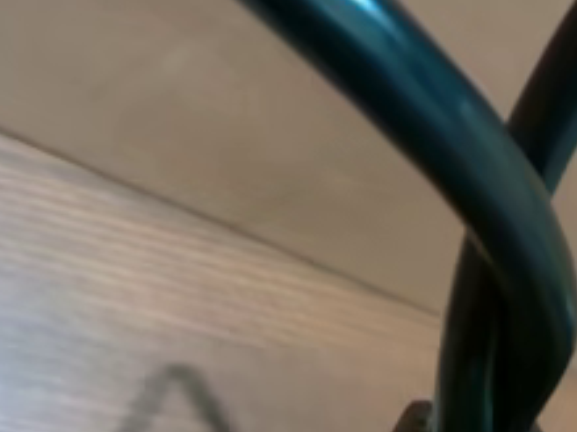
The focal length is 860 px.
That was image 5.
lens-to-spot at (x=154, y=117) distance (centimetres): 51.6
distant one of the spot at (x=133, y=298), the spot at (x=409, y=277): spot at (x=409, y=277)
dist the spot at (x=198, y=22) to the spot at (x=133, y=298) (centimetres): 21.5
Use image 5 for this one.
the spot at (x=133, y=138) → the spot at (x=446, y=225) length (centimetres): 20.9
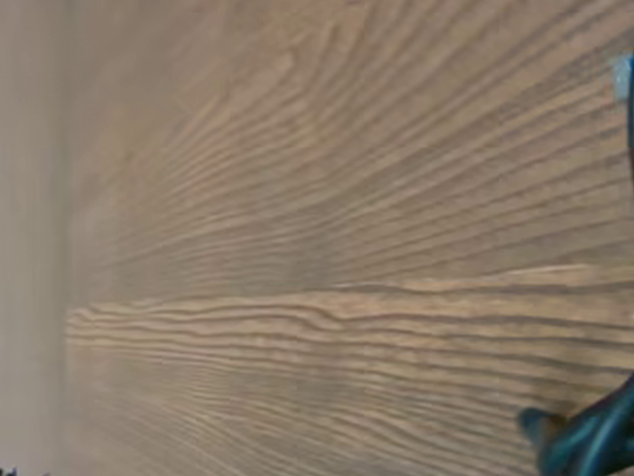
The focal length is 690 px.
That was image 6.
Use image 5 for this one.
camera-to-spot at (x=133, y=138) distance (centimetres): 54.2
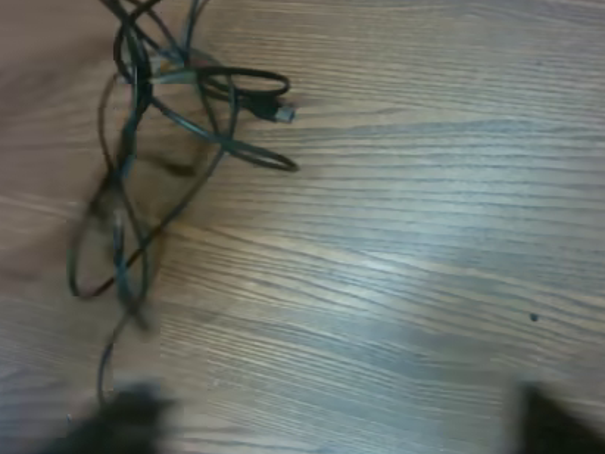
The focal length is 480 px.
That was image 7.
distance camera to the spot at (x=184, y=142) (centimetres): 44.0
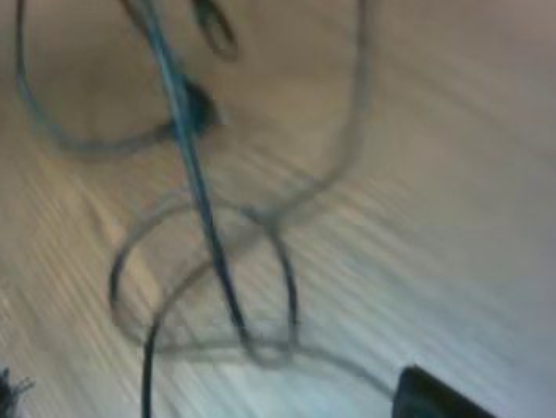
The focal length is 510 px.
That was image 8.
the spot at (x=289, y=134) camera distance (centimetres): 33.3
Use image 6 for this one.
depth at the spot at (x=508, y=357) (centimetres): 22.1
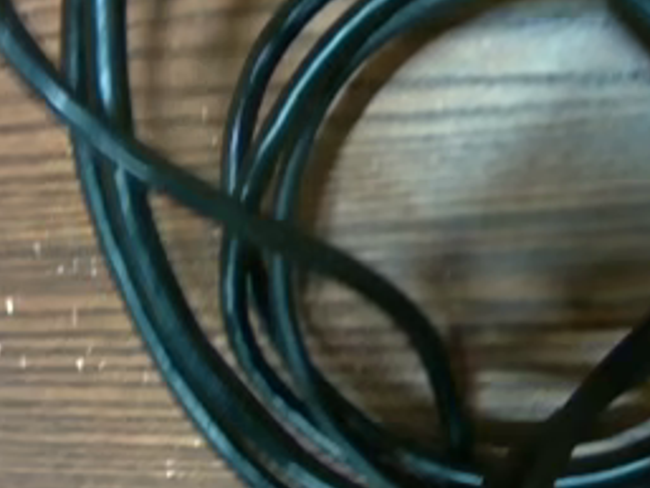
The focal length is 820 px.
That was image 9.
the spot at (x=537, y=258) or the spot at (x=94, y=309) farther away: spot at (x=94, y=309)
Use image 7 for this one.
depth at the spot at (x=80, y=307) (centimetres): 46.2
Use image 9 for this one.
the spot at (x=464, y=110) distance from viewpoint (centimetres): 14.9
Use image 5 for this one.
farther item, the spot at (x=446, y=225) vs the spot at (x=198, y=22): spot at (x=446, y=225)
